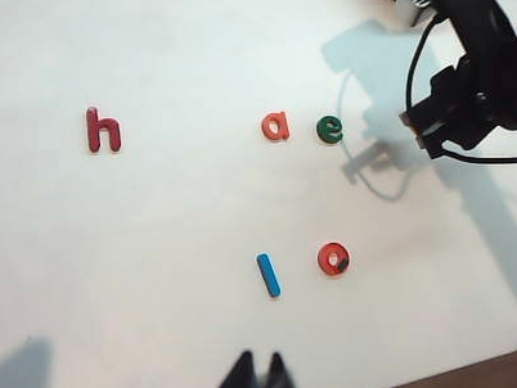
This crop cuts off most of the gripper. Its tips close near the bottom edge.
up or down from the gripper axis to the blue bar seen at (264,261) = Down.
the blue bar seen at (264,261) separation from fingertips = 332 millimeters.
